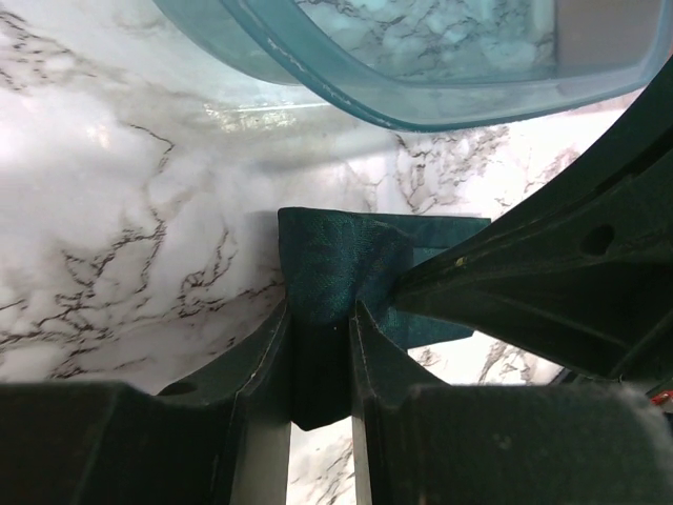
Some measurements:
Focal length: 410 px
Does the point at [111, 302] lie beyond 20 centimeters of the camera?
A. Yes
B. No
B.
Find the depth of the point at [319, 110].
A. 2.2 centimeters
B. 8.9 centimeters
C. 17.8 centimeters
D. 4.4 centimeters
C.
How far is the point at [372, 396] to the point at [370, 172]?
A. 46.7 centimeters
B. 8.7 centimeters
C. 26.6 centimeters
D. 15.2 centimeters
D.
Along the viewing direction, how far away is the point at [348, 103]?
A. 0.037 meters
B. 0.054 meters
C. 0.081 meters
C.
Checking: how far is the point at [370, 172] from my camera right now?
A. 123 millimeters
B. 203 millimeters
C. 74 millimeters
B.
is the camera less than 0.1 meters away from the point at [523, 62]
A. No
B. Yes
A.
